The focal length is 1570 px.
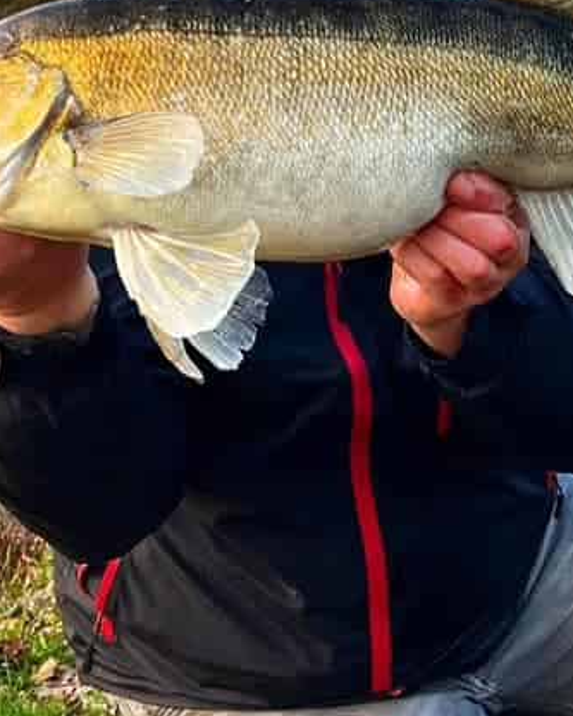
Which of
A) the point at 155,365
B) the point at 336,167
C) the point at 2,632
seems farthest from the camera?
the point at 2,632

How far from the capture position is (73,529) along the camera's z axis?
2502mm

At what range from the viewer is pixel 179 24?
6.71 feet

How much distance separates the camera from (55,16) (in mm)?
2022

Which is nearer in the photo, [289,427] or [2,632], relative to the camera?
[289,427]

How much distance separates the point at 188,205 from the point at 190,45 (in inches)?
8.2

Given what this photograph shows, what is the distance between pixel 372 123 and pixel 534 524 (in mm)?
1001

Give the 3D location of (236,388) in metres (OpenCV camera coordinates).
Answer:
(-0.08, 0.05, 2.61)

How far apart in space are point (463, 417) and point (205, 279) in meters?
0.69

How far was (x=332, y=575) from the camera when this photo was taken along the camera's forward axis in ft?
8.44

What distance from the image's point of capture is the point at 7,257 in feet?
7.02

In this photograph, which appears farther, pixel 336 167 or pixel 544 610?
pixel 544 610

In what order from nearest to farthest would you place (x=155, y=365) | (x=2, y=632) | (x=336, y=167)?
(x=336, y=167) < (x=155, y=365) < (x=2, y=632)

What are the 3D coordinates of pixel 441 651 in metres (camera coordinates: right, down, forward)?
(0.26, 0.50, 2.67)

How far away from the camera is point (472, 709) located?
2750 mm

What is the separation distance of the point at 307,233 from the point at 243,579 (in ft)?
2.41

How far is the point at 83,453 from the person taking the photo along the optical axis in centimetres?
239

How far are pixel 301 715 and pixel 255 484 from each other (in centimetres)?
39

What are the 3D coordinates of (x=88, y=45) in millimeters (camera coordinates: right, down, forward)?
(-253, -400, 2021)

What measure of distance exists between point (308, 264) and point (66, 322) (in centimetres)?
51

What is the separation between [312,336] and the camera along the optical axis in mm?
2614

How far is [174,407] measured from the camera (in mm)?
2535

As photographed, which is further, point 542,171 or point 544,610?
point 544,610
